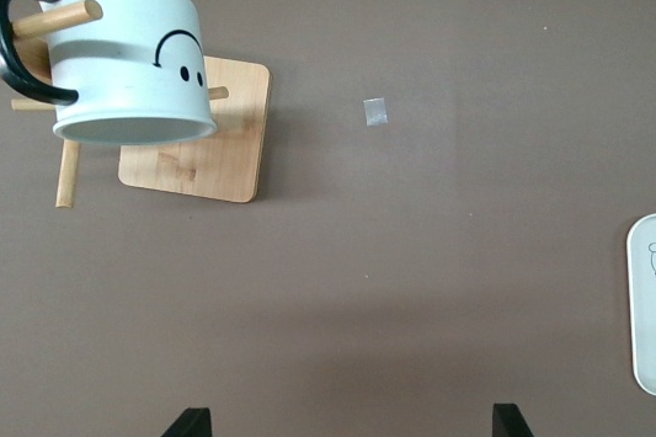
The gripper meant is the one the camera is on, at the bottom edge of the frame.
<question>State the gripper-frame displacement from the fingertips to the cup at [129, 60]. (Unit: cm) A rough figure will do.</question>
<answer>Left by 14 centimeters, then up by 15 centimeters, then forward by 12 centimeters</answer>
